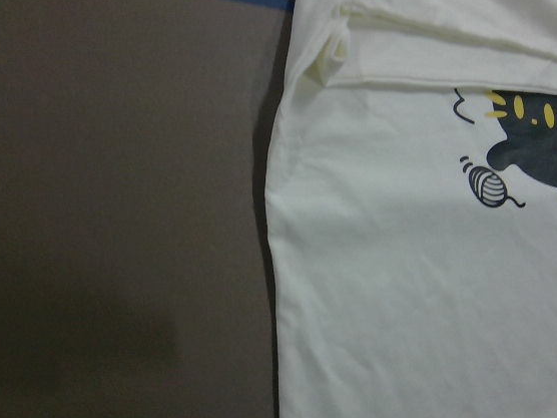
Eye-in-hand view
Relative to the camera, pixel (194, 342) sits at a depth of 22cm.
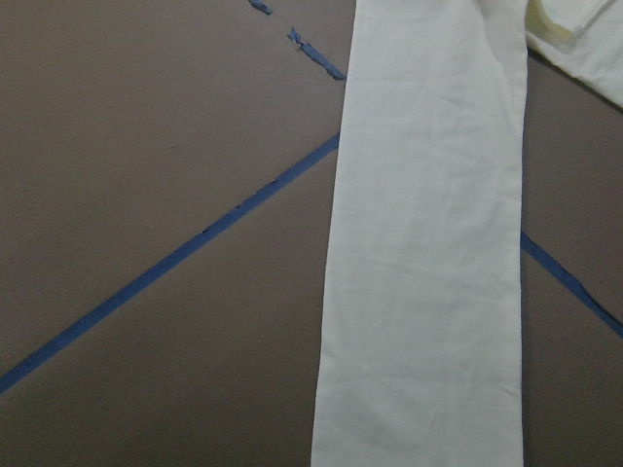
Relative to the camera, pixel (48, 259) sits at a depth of 32cm.
